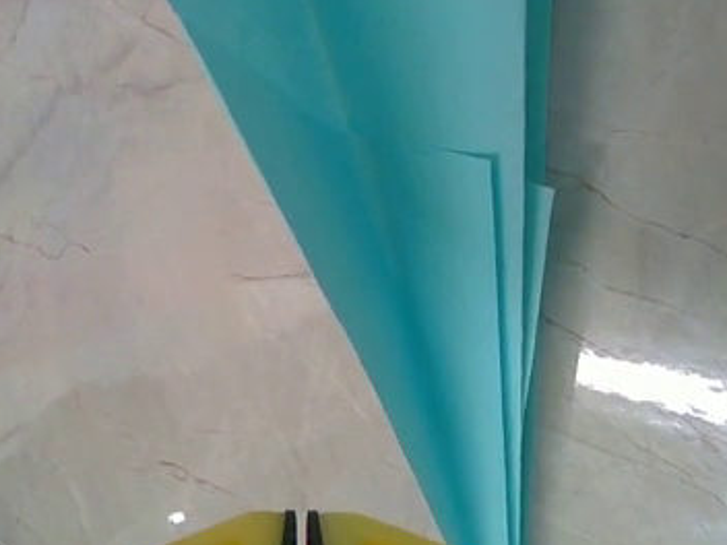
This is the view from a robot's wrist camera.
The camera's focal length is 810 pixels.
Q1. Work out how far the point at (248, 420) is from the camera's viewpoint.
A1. 20.1 centimeters

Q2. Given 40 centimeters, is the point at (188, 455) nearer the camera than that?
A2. Yes

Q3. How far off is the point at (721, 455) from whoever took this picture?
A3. 12.4 centimeters

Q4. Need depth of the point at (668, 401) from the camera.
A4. 12.7 centimeters

